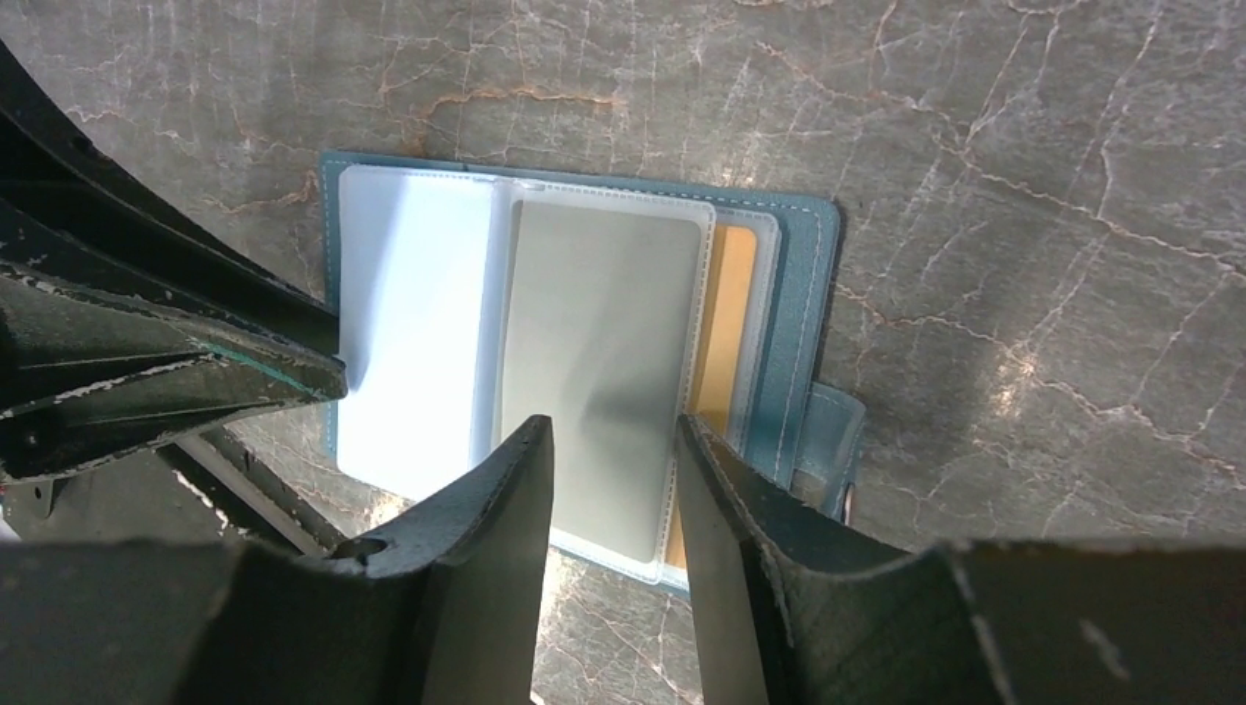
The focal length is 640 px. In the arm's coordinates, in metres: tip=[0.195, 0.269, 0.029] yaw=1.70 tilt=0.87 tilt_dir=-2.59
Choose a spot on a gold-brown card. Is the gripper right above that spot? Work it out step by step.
Gold-brown card: at (725, 331)
Going straight down, the gripper lands at: (638, 416)
Gap right in the image ≈ 0.022 m
Gap up in the image ≈ 0.022 m
Image right, in the arm's axes = (cos(yaw), sin(yaw)) = (cos(1.70), sin(1.70)) = (-0.129, 0.992)
Image up, in the arm's axes = (-sin(yaw), cos(yaw)) = (-0.992, -0.129)
Move = gap right × image right + gap up × image up = 0.022 × (-0.129, 0.992) + 0.022 × (-0.992, -0.129) = (-0.025, 0.019) m
Target = tip + move = (0.195, 0.269) + (-0.025, 0.019) = (0.170, 0.288) m
Length of the move = √((-0.025)² + 0.019²) = 0.031 m
Lined up (within 0.02 m)? 0.031 ≥ 0.02, so no
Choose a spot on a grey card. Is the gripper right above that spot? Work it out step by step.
Grey card: at (603, 347)
Going straight down, the gripper lands at: (638, 416)
Gap right in the image ≈ -0.010 m
Gap up in the image ≈ 0.017 m
Image right, in the arm's axes = (cos(yaw), sin(yaw)) = (cos(1.70), sin(1.70)) = (-0.129, 0.992)
Image up, in the arm's axes = (-sin(yaw), cos(yaw)) = (-0.992, -0.129)
Move = gap right × image right + gap up × image up = -0.010 × (-0.129, 0.992) + 0.017 × (-0.992, -0.129) = (-0.016, -0.012) m
Target = tip + move = (0.195, 0.269) + (-0.016, -0.012) = (0.179, 0.257) m
Length of the move = √((-0.016)² + (-0.012)²) = 0.02000 m
Lined up (within 0.02 m)? 0.02000 ≥ 0.02, so no
